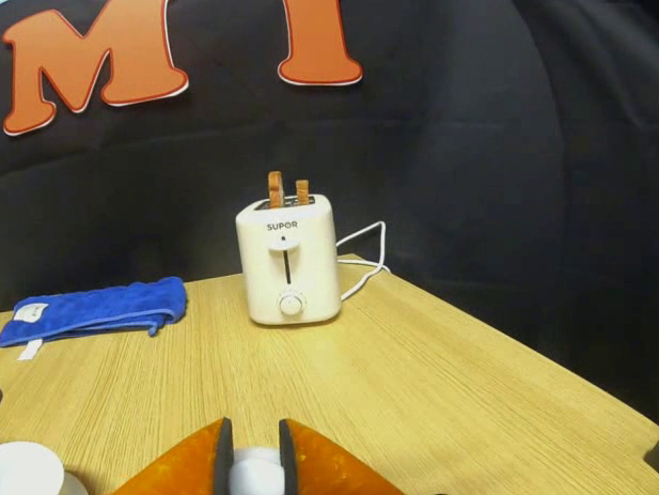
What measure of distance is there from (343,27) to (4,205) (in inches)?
30.32

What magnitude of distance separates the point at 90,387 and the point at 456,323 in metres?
0.434

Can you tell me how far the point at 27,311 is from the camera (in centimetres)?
43.1

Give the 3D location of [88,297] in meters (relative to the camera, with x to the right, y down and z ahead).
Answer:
(-0.424, 0.097, 0.494)

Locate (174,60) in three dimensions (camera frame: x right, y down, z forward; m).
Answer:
(-0.246, -0.386, 0.480)

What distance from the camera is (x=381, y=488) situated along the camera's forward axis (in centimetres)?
8.2

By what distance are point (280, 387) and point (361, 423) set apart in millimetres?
97

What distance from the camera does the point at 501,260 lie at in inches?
23.14

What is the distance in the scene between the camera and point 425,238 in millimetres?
685

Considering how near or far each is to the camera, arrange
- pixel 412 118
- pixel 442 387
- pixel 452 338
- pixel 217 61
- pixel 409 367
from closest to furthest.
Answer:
pixel 442 387, pixel 409 367, pixel 452 338, pixel 217 61, pixel 412 118

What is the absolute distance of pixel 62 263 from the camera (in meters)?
0.530

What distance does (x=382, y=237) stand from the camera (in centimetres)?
67.9

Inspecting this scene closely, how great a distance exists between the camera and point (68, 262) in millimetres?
535

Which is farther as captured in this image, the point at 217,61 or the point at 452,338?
the point at 217,61

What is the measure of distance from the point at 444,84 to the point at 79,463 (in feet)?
2.659

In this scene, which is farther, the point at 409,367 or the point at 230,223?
the point at 230,223

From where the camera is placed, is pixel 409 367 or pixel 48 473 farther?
pixel 409 367

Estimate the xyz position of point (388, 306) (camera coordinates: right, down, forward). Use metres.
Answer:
(0.083, 0.090, 0.466)

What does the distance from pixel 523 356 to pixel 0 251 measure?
2.917ft

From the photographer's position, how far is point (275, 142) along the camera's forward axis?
1.956 ft

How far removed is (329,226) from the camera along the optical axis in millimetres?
412

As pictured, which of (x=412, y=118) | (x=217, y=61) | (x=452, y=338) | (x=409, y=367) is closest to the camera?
(x=409, y=367)

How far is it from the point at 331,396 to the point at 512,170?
51.5cm
